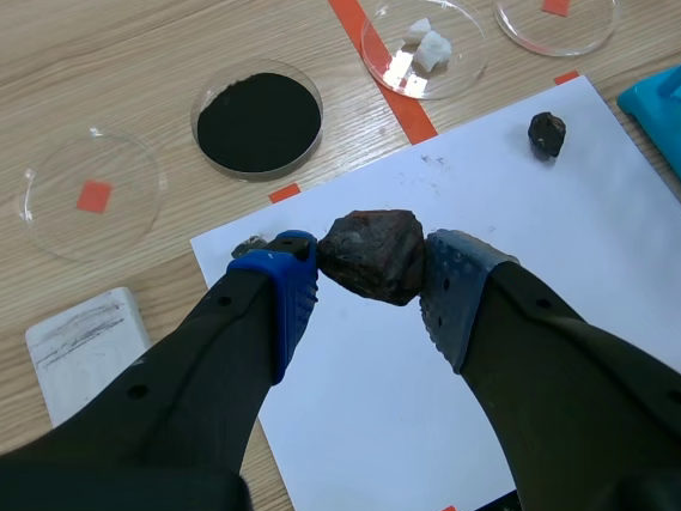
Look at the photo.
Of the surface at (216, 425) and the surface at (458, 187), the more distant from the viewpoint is the surface at (458, 187).
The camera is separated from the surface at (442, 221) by 11.8 inches.
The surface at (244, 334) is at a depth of 4.0 inches.
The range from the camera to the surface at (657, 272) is 11.5 inches.
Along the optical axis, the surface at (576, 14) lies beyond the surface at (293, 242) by 8.6 inches.
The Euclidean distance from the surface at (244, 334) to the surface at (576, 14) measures 14.8 inches.
